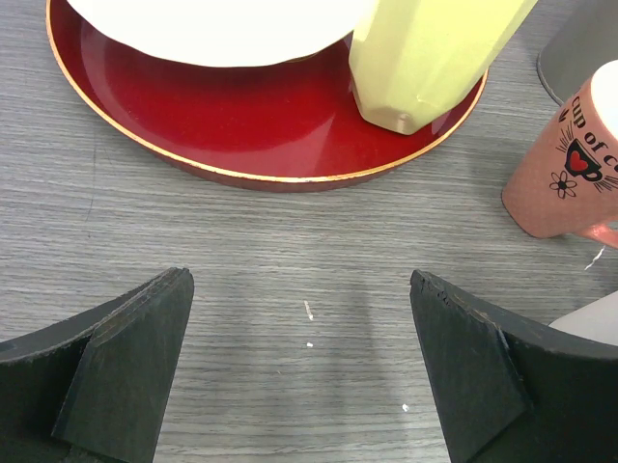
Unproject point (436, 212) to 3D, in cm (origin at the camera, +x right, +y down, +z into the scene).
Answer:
(7.9, -1.3, 23.7)

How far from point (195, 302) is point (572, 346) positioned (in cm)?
16.4

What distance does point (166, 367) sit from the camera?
0.405 feet

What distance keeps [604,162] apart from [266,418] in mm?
193

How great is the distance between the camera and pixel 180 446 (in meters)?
0.167

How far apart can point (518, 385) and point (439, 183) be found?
7.34 inches

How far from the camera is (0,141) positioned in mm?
223

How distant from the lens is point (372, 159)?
240mm

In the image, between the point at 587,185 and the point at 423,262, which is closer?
the point at 587,185

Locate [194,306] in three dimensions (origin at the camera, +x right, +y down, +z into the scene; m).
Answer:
(-0.059, 0.037, 0.194)

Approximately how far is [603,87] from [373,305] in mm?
149

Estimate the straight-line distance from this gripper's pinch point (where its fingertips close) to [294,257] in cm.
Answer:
6.4

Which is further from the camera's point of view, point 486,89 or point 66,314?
point 486,89

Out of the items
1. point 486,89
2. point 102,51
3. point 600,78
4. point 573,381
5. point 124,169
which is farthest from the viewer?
point 486,89

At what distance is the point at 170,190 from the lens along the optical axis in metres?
0.222

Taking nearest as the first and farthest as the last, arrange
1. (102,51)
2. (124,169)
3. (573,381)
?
(573,381) → (124,169) → (102,51)

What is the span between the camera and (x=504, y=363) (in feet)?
0.269

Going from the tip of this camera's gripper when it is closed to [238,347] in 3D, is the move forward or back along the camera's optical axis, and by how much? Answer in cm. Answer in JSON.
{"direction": "forward", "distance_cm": 3.9}

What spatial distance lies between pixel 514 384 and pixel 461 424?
0.113ft

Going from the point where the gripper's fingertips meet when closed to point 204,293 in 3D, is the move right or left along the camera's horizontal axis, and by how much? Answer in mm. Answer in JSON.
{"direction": "left", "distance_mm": 52}

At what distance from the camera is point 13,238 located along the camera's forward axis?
0.198m

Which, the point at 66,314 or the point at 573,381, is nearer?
the point at 573,381

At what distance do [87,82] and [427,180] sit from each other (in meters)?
0.224

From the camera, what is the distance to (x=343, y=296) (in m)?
0.206

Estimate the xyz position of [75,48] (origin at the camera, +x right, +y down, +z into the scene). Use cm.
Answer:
(-15.1, -11.9, 24.1)

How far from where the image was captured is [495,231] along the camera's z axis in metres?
0.236

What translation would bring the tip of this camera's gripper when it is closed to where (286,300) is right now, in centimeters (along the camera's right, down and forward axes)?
(-0.9, 1.7, 5.2)
